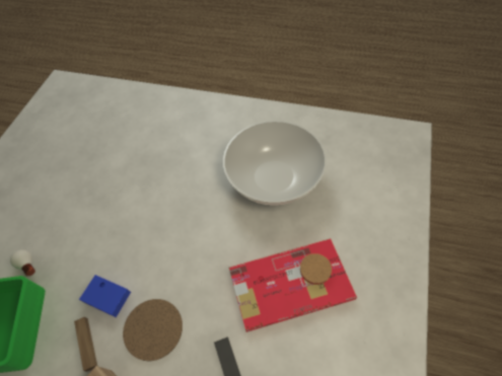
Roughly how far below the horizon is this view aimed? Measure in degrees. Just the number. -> 56
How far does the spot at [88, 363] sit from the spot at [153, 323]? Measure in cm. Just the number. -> 11
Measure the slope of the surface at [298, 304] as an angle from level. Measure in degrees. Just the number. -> 0
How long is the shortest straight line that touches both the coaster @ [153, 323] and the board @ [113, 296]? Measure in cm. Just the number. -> 2
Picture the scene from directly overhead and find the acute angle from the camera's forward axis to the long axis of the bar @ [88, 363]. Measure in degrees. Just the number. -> 20
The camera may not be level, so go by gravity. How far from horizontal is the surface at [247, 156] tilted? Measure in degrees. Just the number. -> 40
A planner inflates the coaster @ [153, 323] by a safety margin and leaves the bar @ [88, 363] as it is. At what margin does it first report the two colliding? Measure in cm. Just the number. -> 5
